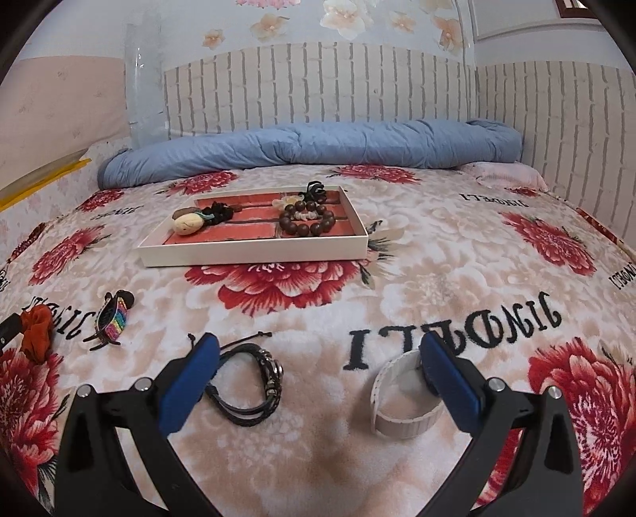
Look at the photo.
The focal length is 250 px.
**Question:** I want to know how far the point at x=453, y=201 is from the camera. Answer in millimetres. Just the number.
**Answer:** 525

**Question:** For this image, is the point at x=497, y=125 less than 500mm away from the camera?
**Answer:** no

**Question:** I'd like to know the distance between the point at x=497, y=125 and the point at x=351, y=76. Answer in millimetres. Just the number.
**Answer:** 784

**Question:** Please determine how far apart the point at x=427, y=407 and the point at x=158, y=338 are. Answer in millimetres. Just the number.
**Answer:** 255

**Question:** Could you estimate how far the point at x=158, y=338 is from the camera? Answer in millimetres. Just the number.
**Answer:** 203

**Question:** What is the distance between the camera and the point at x=427, y=407? Answer in millimetres. Just the number.
**Answer:** 146

